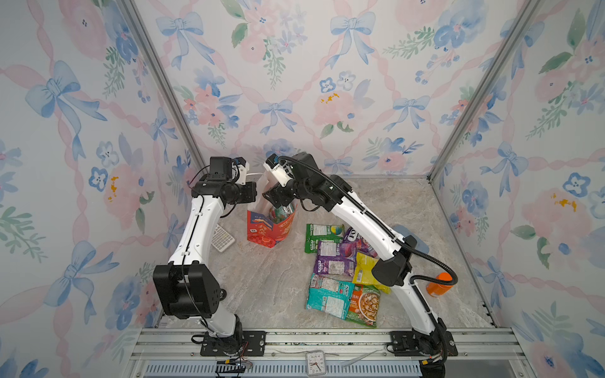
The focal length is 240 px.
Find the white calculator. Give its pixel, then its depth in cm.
(222, 239), 98.0 cm
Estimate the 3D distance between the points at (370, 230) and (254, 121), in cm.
73.6
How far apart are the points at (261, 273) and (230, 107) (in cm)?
68.8
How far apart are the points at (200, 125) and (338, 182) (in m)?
0.766
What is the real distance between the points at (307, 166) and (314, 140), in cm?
59.4
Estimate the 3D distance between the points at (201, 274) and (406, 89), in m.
0.965
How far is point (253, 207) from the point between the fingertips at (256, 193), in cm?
5.6
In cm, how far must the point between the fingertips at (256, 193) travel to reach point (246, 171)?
10.9
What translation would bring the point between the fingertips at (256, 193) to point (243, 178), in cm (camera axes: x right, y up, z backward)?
-1.8, 4.2, 10.1
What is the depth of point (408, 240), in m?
0.557
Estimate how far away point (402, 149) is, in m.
1.146
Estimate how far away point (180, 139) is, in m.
1.036
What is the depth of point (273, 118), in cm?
102.1
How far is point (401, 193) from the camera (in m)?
1.168
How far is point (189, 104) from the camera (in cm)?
95.6
